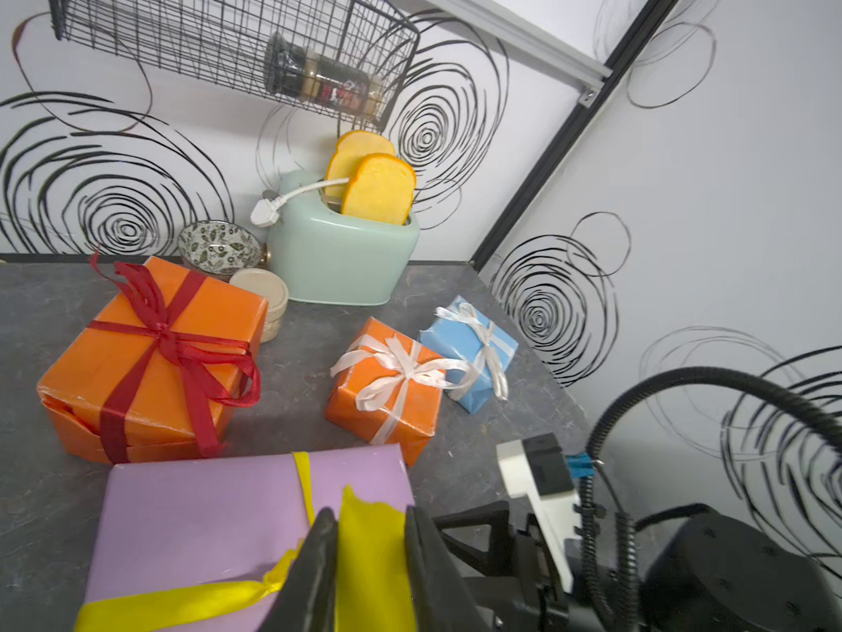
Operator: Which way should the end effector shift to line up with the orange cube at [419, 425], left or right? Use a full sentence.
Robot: With respect to the fingers, the orange cube at [419, 425] is located on the right.
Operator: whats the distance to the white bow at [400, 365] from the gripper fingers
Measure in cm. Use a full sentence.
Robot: The white bow at [400, 365] sits 37.7 centimeters from the gripper's fingertips.
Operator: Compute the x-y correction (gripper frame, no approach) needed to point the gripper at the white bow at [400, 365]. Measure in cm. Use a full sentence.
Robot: Move the gripper 4.1 centimeters to the right and 17.5 centimeters down.
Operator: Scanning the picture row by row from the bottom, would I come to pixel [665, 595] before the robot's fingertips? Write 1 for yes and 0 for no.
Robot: 1.
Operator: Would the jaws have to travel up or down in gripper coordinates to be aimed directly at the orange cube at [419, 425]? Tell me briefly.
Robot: It's down.
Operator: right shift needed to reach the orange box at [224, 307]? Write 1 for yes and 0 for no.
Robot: 0
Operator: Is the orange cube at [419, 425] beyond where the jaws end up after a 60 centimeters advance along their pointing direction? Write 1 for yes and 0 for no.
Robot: 0
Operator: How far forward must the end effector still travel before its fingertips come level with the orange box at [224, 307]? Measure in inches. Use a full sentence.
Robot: Depth-wise, along the approach, the orange box at [224, 307] lies in front of the fingers by 11.8 inches.
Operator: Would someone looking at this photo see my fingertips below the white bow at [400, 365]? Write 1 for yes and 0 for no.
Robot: 1.
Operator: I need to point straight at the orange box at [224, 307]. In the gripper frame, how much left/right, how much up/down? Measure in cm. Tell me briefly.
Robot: You'd move 16.3 centimeters to the left and 8.0 centimeters down.
